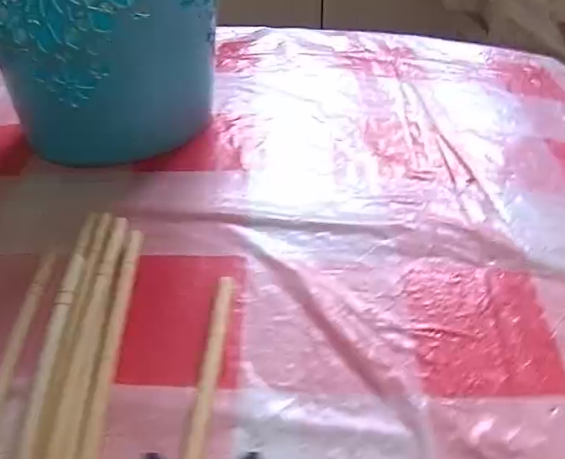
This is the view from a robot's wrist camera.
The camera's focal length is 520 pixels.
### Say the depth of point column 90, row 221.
20.0 centimeters

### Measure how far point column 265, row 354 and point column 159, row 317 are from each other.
3.8 centimeters

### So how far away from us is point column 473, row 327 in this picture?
16.6 centimeters

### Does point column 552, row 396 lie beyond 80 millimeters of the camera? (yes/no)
yes

